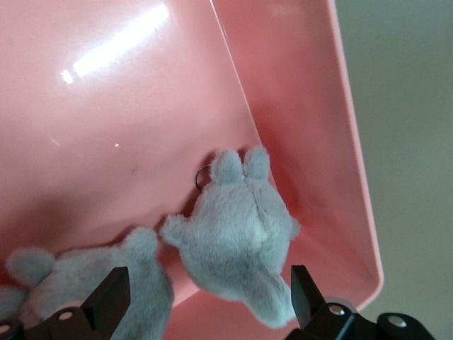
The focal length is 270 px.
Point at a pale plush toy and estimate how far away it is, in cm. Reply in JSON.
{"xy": [235, 237], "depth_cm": 18.1}
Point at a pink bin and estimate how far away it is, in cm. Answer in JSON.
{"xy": [123, 93], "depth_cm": 18.7}
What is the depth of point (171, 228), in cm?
20.4
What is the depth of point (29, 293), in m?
0.170
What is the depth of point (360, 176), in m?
0.163
